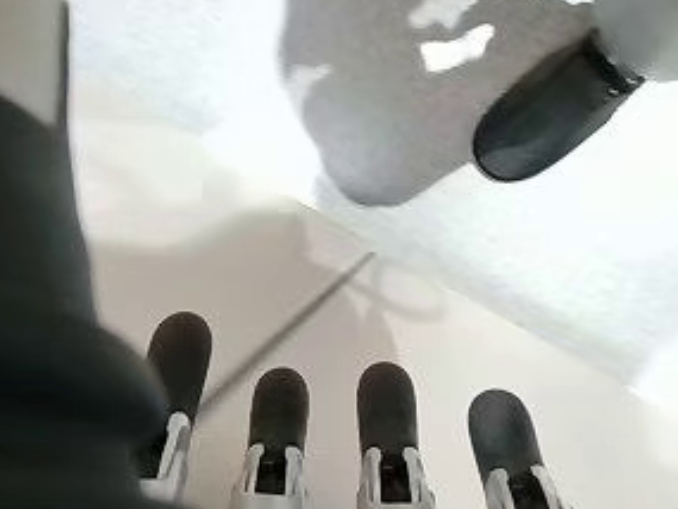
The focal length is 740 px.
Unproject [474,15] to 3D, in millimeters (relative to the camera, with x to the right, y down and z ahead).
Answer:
(103, -183, 578)

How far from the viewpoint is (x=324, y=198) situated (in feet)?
2.012

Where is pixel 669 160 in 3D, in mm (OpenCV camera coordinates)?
(245, -70, 576)

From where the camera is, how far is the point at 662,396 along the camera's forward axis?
60.2cm

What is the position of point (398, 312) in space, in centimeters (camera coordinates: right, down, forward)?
(2.8, 2.8, 35.4)

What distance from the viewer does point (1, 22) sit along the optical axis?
0.201 feet

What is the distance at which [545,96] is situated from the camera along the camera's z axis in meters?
0.548

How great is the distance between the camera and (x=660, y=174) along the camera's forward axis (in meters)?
0.578

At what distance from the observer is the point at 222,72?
23.95 inches

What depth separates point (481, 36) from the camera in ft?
1.902

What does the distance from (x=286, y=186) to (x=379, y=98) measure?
0.104 meters

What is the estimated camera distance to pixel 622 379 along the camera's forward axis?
1.981 ft

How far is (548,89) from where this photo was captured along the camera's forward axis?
550 millimetres
